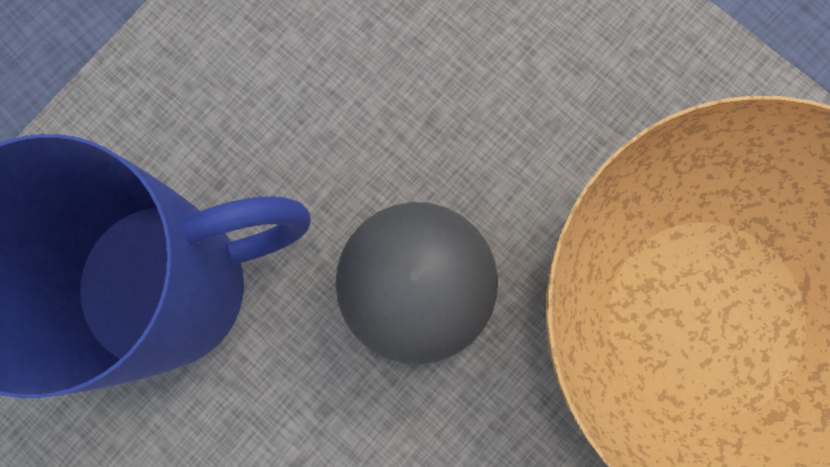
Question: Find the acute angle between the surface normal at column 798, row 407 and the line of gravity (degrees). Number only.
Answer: 45

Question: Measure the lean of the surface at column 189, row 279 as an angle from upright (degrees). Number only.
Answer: 1

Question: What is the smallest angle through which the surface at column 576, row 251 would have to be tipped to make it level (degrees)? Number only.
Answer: 60

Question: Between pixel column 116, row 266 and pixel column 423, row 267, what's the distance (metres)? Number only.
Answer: 0.154

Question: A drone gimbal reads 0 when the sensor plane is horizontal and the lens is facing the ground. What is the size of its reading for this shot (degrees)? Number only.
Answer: 8

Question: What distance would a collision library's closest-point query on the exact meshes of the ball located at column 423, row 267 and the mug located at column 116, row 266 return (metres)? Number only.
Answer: 0.016

